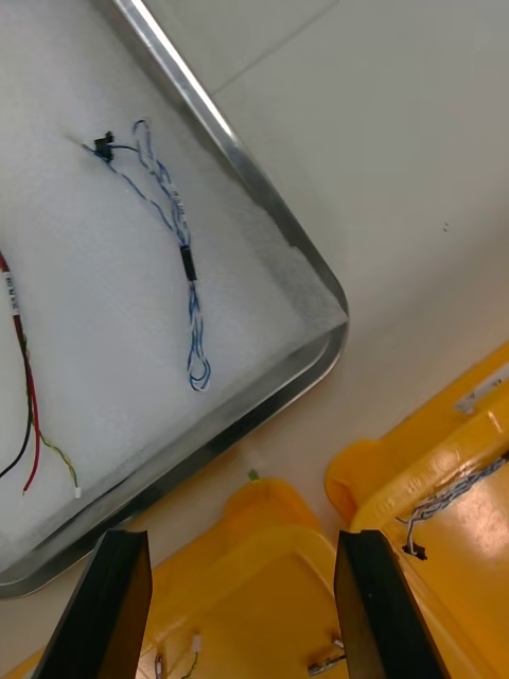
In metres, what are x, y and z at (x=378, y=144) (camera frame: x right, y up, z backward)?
(0.077, 0.112, -0.240)

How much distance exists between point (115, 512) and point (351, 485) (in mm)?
131

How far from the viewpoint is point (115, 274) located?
0.230 m

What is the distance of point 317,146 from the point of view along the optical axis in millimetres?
237

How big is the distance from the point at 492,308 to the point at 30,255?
274mm

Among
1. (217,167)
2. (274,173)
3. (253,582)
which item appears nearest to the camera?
(217,167)

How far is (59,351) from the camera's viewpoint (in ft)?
0.759

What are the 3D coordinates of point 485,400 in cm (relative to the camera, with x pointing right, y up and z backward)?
(12.3, -3.1, -21.3)

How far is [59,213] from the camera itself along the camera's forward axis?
22.3cm

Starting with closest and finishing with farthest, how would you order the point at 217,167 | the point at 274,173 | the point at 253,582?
the point at 217,167 → the point at 274,173 → the point at 253,582

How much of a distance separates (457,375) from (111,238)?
8.80 inches

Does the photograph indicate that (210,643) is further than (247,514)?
Yes

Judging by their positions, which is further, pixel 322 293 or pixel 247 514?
pixel 247 514

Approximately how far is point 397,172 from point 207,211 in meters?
0.114

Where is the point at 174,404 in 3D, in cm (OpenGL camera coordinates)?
(-4.1, -3.8, -24.0)

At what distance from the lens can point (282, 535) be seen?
192 mm

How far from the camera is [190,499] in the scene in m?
0.255

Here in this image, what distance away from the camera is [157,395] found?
0.784ft

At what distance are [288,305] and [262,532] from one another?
0.120 m

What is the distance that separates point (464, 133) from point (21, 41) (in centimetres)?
24.9

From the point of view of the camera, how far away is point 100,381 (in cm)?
23.5

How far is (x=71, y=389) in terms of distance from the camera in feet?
0.768

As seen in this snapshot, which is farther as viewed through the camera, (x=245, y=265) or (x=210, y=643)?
(x=210, y=643)
